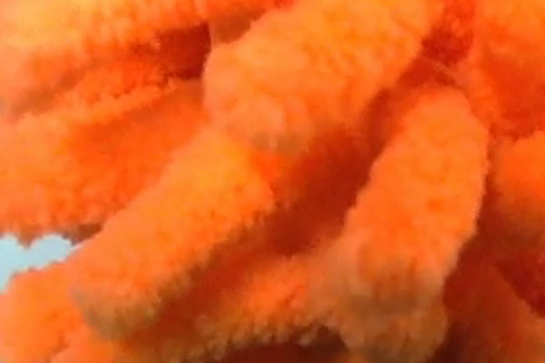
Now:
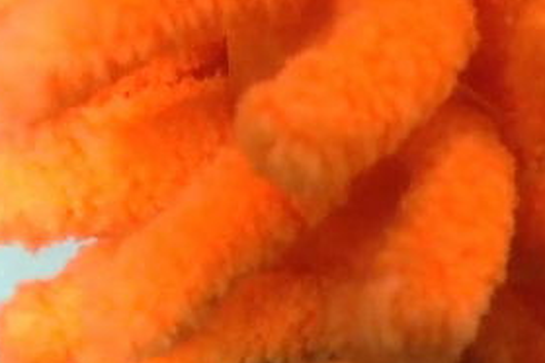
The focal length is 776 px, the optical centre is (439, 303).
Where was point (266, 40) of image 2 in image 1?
moved
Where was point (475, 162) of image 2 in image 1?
moved
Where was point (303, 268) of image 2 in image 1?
moved
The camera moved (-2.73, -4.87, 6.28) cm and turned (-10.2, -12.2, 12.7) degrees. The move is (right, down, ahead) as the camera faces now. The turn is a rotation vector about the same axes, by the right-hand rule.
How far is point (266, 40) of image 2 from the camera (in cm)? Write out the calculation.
Match in image 1: it moved, so can't triangulate
Depth by eye ~ 6.5 cm
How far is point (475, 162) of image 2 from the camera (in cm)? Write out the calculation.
Match in image 1: it moved, so can't triangulate
Depth by eye ~ 6.5 cm
